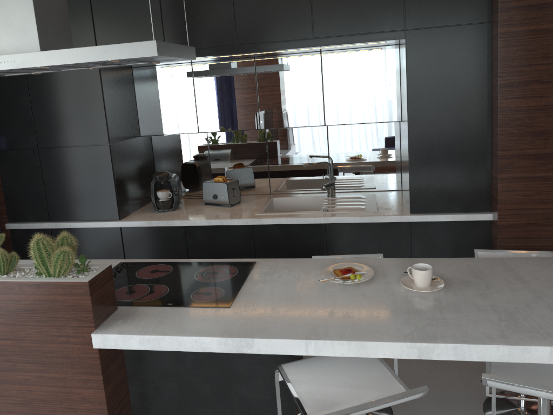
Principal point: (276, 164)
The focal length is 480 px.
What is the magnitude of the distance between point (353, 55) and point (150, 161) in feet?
6.15

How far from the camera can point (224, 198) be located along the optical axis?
361 cm

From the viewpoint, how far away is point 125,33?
3.22 metres

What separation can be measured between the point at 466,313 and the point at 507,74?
154 cm

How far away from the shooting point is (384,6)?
9.51 ft

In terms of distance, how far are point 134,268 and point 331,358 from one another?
1.20 metres

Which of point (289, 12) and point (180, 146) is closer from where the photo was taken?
point (289, 12)

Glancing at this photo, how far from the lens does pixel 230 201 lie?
3.61 metres

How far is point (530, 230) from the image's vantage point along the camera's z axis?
2846 mm

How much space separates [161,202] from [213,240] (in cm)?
53

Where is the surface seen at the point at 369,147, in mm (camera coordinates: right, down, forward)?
(725, -134, 3735)

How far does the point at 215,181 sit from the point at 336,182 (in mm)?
960

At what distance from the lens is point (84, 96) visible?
3.35 metres

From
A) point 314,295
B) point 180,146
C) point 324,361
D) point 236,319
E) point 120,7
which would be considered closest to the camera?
point 324,361

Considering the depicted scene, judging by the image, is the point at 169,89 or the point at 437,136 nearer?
the point at 437,136

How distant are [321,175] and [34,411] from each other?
8.15 feet

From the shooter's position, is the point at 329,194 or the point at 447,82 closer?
the point at 447,82

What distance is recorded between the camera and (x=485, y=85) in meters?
2.88

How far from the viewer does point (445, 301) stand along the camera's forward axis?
74.7 inches

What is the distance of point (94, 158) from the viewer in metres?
3.43

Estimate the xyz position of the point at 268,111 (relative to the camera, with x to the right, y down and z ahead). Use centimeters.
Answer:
(-6, -41, 362)

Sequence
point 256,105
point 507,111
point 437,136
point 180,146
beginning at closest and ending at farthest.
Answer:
point 507,111, point 437,136, point 256,105, point 180,146

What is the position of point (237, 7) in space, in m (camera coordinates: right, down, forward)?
(-0.25, -1.01, 3.06)
